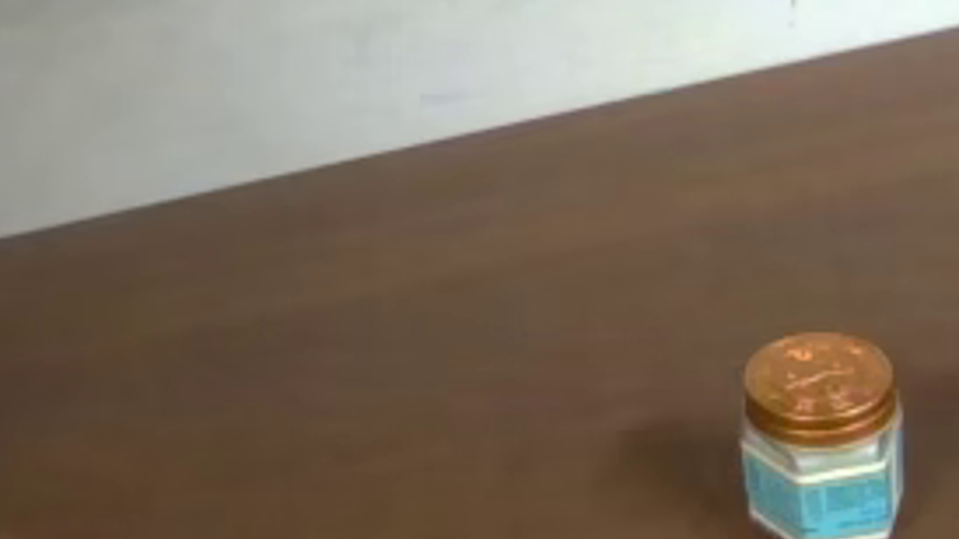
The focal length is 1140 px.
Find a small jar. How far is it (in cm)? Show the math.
Location: (824, 463)
Opposite edges: (743, 444), (897, 444)
Apparent span = 897 - 743 = 154 px
Actual span ~ 4.0 cm
Depth = focal length * actual span / apparent span = 1140 * 4.0 / 154 = 29.6 cm
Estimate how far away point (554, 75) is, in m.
0.617
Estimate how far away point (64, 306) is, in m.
0.563
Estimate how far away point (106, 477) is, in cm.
43.2
